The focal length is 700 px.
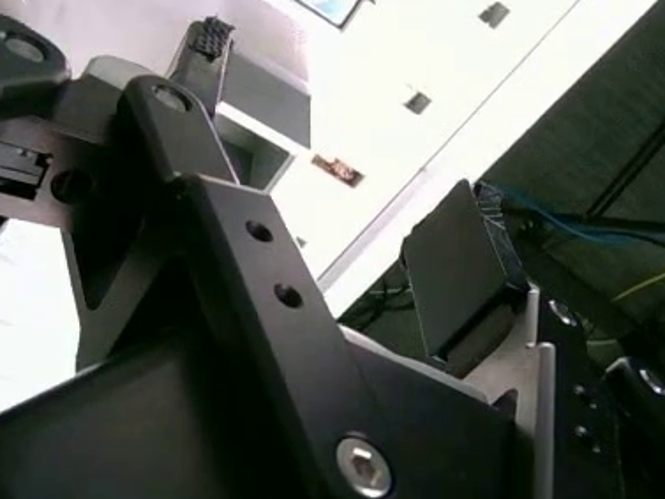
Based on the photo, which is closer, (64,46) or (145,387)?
(145,387)

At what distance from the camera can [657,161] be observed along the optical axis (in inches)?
48.57

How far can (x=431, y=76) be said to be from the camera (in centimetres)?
26.3

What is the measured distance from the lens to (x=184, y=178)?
0.309 ft

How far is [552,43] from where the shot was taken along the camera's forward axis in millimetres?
257

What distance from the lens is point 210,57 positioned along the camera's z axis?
0.470 ft

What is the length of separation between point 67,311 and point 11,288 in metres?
0.028

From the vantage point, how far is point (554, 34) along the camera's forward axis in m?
0.254

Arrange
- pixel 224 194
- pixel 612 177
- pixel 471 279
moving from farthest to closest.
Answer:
pixel 612 177, pixel 471 279, pixel 224 194

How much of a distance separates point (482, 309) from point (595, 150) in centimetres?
116.7

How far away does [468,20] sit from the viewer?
251 millimetres

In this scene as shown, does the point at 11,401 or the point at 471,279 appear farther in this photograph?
the point at 11,401

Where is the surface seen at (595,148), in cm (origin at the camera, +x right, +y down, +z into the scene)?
(43.8, -16.6, 121.4)

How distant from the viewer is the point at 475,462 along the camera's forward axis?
0.090 m

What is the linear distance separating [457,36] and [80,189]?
181 mm

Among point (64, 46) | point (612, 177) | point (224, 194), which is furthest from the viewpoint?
point (612, 177)

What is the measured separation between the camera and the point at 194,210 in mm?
90

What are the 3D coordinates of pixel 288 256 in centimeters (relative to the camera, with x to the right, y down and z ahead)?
(-0.6, 0.1, 9.2)

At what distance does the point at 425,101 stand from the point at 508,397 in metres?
0.179

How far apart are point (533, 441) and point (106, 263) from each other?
6.8 cm

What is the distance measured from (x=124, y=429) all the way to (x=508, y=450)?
0.176 feet

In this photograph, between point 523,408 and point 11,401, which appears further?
point 11,401

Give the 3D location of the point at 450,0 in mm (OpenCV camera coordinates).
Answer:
(40, -84, 246)
